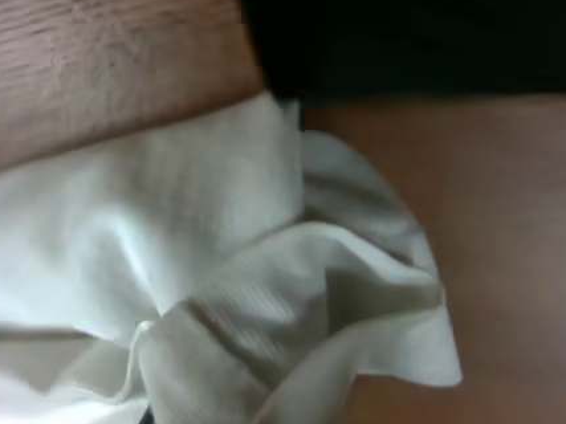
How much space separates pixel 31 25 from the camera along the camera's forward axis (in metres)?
0.091

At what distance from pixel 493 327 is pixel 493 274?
0.016 m

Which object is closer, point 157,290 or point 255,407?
point 255,407

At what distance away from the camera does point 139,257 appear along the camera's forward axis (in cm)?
9.1

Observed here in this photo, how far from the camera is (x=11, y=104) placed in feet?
0.328

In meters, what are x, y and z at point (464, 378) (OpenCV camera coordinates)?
(0.048, 0.044, 0.118)

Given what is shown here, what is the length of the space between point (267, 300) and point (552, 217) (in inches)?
2.46

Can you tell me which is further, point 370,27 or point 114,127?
point 114,127

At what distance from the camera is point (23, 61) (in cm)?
9.5

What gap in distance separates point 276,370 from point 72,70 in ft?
0.261

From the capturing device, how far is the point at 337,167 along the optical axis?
0.092m

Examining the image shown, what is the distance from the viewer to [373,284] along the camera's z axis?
91 mm

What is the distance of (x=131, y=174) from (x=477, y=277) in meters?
0.082

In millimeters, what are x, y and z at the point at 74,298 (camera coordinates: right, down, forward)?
(-51, 21, 101)

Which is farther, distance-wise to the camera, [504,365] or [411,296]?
[504,365]

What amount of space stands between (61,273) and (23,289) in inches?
0.59

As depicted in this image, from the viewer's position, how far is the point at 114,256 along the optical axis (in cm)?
9.5

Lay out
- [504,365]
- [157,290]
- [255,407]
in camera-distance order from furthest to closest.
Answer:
1. [504,365]
2. [157,290]
3. [255,407]

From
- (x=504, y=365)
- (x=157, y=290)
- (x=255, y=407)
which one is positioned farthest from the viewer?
(x=504, y=365)

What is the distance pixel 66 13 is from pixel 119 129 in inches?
1.05

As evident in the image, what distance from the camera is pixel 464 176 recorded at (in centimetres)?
9.4

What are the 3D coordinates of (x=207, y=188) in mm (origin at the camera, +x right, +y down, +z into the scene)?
(-16, -5, 88)

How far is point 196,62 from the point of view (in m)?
0.090
